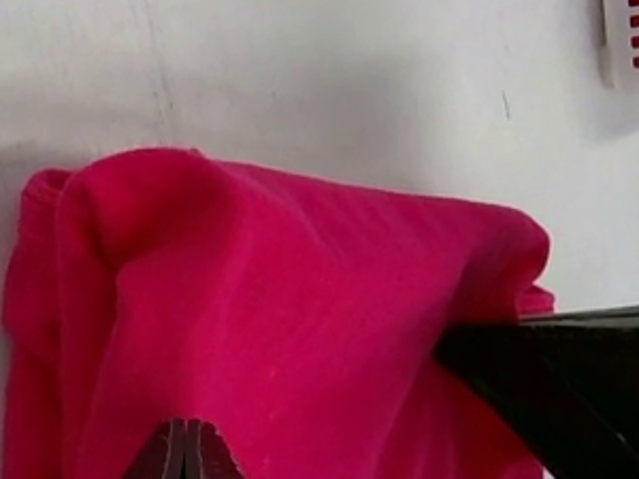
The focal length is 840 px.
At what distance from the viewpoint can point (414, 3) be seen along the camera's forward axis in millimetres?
321

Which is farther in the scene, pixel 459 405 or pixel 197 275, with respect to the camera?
pixel 459 405

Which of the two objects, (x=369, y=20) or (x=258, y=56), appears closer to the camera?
(x=258, y=56)

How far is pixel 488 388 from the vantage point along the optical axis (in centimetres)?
29.1

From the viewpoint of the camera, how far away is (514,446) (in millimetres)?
307

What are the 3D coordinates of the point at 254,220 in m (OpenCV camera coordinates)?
(-0.015, -0.004, 0.180)

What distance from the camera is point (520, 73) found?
15.92 inches

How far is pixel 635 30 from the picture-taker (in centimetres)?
48.0

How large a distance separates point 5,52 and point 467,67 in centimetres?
22.6

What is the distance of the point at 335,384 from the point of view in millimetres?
246

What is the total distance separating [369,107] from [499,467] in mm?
137

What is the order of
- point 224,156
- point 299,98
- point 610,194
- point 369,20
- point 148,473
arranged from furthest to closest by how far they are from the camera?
point 610,194 → point 369,20 → point 299,98 → point 224,156 → point 148,473

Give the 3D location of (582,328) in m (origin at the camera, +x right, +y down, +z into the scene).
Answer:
(0.083, 0.029, 0.279)

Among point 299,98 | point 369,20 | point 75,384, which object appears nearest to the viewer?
point 75,384

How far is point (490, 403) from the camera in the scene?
293 millimetres

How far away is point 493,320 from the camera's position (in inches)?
11.62

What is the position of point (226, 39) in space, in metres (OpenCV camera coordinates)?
(-0.026, -0.054, 0.231)

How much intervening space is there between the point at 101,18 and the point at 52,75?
2.1 cm

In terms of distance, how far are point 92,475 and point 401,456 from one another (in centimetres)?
14.9

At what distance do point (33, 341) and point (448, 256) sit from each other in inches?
5.60

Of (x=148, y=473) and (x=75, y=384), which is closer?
(x=148, y=473)

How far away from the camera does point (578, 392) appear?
0.278 m

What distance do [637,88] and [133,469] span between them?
44.2 centimetres
